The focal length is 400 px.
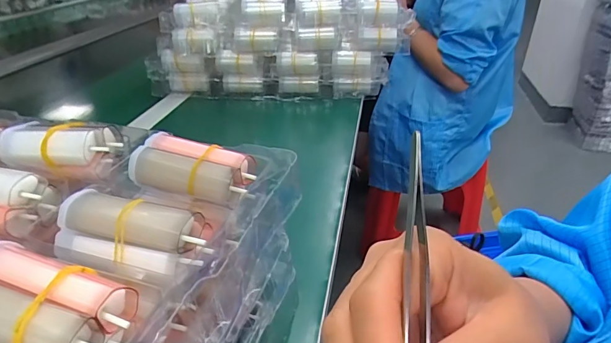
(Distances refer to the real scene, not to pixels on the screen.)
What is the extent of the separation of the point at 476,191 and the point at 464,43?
0.49 metres

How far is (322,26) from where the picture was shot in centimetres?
63.8

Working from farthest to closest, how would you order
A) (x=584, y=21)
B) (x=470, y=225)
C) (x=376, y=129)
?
(x=584, y=21) > (x=470, y=225) > (x=376, y=129)

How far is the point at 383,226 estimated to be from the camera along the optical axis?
125.5cm

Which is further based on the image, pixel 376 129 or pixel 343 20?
pixel 376 129

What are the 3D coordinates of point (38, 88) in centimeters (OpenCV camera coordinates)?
(-106.9, -33.1, 161.6)

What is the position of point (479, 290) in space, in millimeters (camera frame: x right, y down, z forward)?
(68, 46, 157)

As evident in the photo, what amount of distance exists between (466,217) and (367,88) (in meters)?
0.80

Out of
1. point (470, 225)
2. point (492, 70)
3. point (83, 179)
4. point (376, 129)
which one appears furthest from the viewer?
point (470, 225)

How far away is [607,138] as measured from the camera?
207.1 cm

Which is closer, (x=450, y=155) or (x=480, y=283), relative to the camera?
(x=480, y=283)

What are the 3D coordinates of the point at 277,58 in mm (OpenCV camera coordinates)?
(-45, -180, 645)

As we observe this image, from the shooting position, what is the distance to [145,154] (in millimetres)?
229

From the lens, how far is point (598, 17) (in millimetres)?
2285

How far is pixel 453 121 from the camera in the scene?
1029 mm

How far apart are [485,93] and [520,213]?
0.81 m

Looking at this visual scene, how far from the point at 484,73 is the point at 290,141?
0.57 meters

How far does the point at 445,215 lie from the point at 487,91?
2.252 feet

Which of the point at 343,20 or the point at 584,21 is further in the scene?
the point at 584,21

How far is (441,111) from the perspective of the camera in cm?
103.4

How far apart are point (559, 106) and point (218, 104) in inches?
97.94

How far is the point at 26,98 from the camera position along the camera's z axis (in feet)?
5.41

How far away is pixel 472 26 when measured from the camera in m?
0.91
